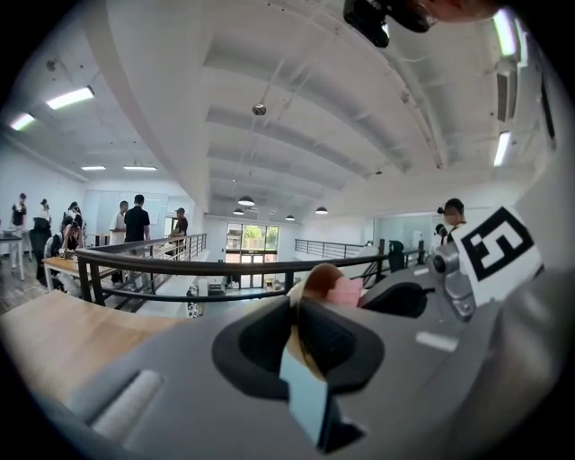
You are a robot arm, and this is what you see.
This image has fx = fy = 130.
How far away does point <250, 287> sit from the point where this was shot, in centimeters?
888.6
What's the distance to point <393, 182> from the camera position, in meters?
4.508
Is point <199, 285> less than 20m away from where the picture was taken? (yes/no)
yes
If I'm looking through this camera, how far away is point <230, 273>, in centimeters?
82.8
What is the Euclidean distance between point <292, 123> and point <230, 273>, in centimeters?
369.3
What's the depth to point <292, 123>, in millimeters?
2936
